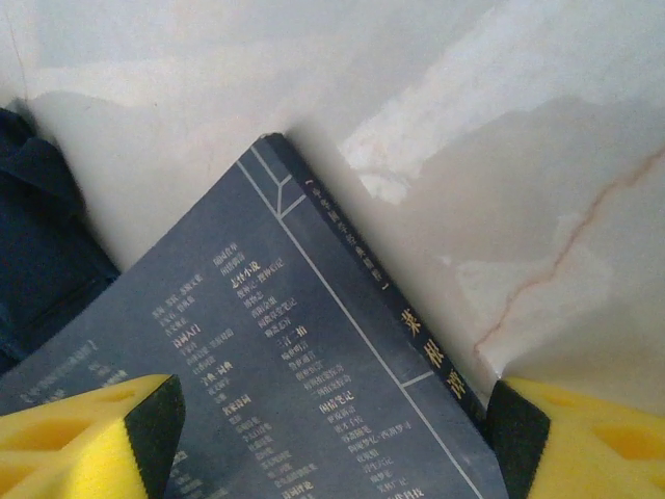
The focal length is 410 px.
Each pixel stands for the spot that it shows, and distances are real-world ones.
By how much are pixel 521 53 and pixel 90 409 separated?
0.093 m

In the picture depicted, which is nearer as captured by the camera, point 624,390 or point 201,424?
point 624,390

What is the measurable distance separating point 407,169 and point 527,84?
2.7 cm

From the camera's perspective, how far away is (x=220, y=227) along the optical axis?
0.340 ft

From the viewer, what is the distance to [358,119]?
86mm

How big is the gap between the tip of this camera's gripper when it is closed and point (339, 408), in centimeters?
1.4

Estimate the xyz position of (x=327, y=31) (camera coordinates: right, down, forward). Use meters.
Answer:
(-0.001, -0.044, 0.082)

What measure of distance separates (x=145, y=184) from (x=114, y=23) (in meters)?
0.058

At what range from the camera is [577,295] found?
0.234ft

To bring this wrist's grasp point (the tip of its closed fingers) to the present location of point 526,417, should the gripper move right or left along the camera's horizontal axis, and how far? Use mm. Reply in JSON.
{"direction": "right", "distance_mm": 36}

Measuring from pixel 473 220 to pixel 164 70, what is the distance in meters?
0.103

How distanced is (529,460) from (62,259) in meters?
0.225

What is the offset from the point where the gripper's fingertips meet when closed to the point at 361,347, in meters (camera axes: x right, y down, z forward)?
(0.006, -0.010, 0.003)

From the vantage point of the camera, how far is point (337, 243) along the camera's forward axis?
9.3 centimetres

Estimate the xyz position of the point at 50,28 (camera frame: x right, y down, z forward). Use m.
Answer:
(-0.113, -0.089, 0.163)

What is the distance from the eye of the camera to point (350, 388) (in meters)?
0.102

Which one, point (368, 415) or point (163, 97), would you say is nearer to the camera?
point (368, 415)

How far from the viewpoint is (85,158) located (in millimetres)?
197

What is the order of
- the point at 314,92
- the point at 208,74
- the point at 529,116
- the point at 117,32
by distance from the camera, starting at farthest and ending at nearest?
the point at 117,32 > the point at 208,74 > the point at 314,92 > the point at 529,116

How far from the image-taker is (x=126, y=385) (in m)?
0.084

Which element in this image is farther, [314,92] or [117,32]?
[117,32]

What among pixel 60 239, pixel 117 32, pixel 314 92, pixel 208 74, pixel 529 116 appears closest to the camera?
pixel 529 116

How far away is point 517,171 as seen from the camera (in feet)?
0.227

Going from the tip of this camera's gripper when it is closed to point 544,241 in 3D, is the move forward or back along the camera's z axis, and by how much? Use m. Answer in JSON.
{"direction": "back", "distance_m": 0.023}

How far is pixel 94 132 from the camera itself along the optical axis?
7.00 inches

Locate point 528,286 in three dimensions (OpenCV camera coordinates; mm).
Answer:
(37, 7, 77)
